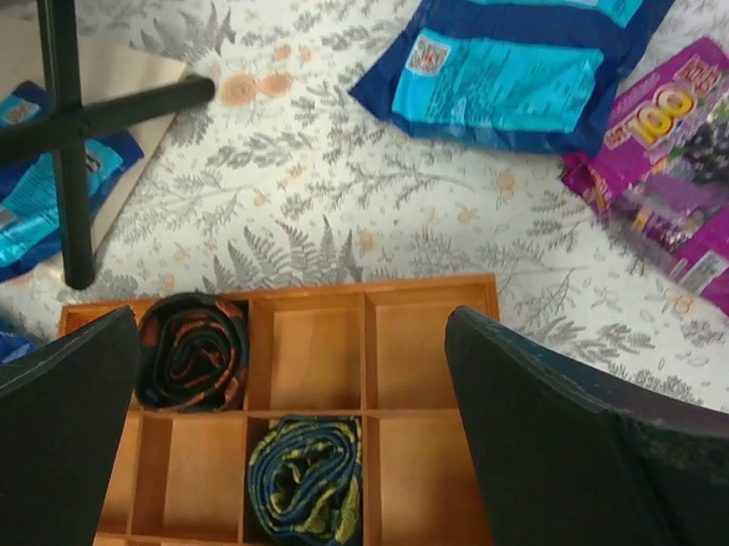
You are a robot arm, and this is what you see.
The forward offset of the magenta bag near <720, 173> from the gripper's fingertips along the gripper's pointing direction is 164 millimetres.
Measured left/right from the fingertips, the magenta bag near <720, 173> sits 261 millimetres right.
